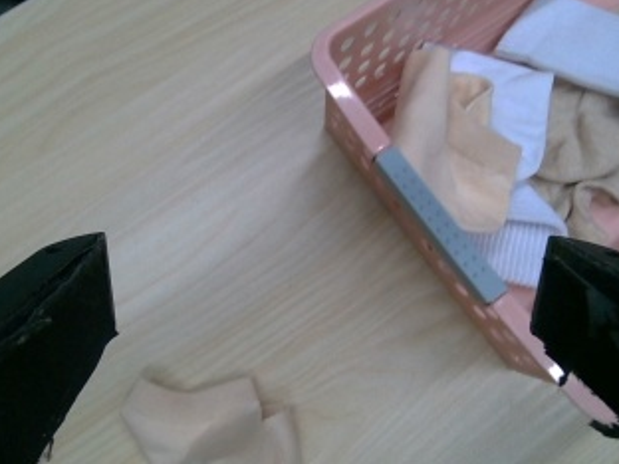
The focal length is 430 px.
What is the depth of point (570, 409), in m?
0.245
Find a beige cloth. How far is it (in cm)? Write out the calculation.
Location: (463, 159)
Edges: (405, 66), (509, 199)
Size in pixels = √((509 - 405)² + (199 - 66)²) = 169 px
True size ≈ 9.4 cm
Distance = focal length · true size / size in pixels = 430 · 9.4 / 169 = 23.9 cm
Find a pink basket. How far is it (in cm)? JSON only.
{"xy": [455, 16], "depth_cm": 27.2}
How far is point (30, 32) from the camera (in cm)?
31.1
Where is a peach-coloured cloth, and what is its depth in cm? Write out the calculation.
Location: (203, 427)
Edges: (125, 421), (292, 421)
Size in pixels = 292 - 125 = 167 px
True size ≈ 9.7 cm
Distance = focal length · true size / size in pixels = 430 · 9.7 / 167 = 25.0 cm
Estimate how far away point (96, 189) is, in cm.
28.2
